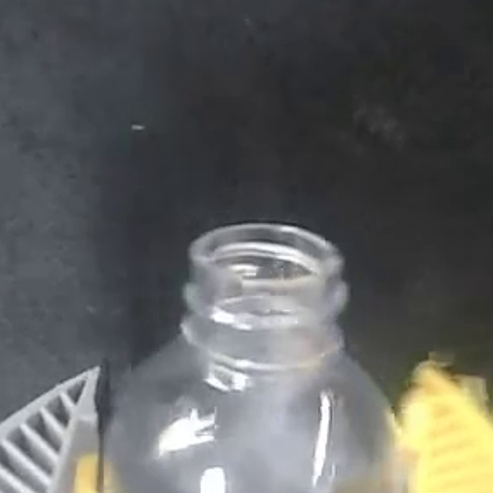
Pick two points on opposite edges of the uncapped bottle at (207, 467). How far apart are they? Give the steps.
Actual span ≈ 4.3 cm
Opposite edges: (102, 467), (402, 467)
Apparent span = 402 - 102 = 300 px
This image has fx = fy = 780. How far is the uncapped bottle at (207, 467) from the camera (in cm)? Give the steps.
Distance from the camera = focal length · actual span / apparent span = 780 · 4.3 / 300 = 11.2 cm
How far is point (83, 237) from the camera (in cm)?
13.1
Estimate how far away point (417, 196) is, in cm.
12.0
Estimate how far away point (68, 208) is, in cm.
12.9
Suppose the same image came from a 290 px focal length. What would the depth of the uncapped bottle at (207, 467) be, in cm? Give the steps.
Distance from the camera = focal length · actual span / apparent span = 290 · 4.3 / 300 = 4.2 cm
